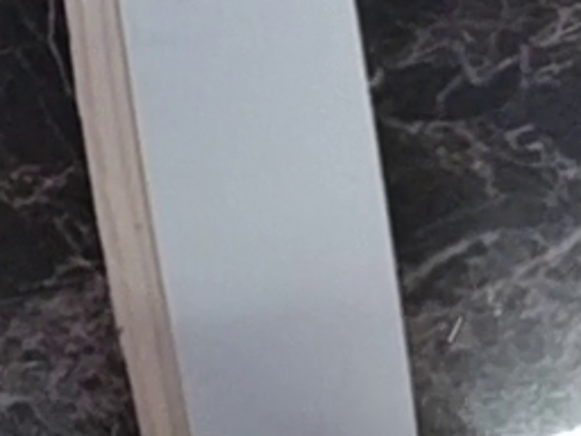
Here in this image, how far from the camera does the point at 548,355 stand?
0.336 feet

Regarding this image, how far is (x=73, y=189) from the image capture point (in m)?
0.10

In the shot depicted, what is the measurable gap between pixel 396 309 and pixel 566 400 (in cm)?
2.9

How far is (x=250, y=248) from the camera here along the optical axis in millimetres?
99

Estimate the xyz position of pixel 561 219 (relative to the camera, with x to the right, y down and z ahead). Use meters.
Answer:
(0.036, 0.001, 0.100)

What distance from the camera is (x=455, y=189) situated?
0.10 m

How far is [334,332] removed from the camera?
0.10 meters

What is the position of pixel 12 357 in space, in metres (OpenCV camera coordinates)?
(-0.041, 0.021, 0.109)

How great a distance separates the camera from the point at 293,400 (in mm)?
100

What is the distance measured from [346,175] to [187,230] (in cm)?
2.1

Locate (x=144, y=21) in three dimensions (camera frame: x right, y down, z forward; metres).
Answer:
(-0.018, -0.024, 0.093)

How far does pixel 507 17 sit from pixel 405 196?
0.03m

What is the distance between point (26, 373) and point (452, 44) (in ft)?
0.25

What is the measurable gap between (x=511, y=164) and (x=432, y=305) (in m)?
0.02

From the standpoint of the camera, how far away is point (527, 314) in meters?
0.10

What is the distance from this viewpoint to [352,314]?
10.0 cm

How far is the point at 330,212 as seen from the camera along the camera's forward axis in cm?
9.9

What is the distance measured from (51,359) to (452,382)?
5.7cm
